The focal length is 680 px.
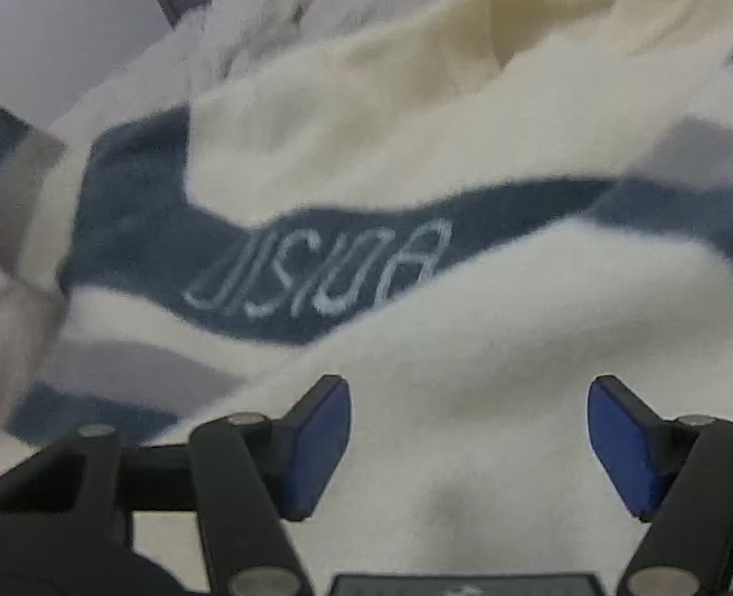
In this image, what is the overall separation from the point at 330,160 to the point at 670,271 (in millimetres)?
241

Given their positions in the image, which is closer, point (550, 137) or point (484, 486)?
point (484, 486)

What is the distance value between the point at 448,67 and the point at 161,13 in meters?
2.040

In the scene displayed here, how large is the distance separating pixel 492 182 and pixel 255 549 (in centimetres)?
25.7

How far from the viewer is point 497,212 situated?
285mm

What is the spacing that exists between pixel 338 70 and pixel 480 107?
104 mm

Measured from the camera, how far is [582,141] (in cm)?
29.1

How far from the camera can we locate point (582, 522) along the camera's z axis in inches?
6.39

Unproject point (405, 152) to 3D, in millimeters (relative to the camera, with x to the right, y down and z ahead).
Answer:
(20, -78, 363)

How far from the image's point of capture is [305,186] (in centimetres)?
37.6

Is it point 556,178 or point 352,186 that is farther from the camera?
point 352,186

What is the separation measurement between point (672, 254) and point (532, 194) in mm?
103

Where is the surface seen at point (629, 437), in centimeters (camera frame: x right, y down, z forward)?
(4.2, 2.4, 10.5)

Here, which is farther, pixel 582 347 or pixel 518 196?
pixel 518 196

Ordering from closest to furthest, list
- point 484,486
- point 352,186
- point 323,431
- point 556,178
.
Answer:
1. point 323,431
2. point 484,486
3. point 556,178
4. point 352,186

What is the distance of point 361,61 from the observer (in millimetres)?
413

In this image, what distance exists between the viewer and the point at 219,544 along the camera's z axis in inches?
2.76

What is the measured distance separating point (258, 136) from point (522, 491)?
302mm

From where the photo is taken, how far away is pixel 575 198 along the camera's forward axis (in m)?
0.265

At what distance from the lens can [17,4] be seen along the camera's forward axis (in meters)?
1.740

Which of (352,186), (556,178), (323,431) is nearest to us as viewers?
(323,431)

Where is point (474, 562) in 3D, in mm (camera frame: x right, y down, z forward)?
(26, 69, 169)

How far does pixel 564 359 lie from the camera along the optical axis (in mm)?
191
